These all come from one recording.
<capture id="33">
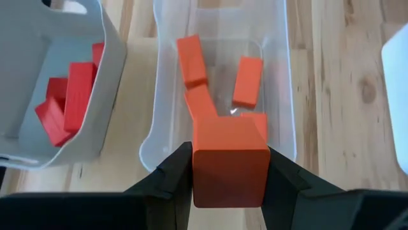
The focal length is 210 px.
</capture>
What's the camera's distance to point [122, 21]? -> 311 mm
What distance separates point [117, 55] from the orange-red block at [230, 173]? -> 249 mm
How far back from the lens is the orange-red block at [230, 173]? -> 82 mm
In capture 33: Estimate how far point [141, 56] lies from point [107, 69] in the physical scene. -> 59 mm
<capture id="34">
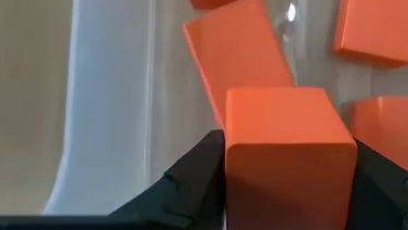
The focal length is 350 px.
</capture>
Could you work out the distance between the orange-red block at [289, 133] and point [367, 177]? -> 19 mm
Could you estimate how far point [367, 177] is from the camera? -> 73 mm
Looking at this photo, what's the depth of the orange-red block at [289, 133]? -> 81 mm
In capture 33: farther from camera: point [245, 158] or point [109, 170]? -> Point [109, 170]
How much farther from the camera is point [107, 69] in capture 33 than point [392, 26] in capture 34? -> 128 mm
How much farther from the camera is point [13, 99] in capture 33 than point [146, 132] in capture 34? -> 117 mm
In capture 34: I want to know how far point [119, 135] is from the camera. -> 154 mm
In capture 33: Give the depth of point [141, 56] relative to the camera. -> 296 mm
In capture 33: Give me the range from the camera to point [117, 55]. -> 270 mm
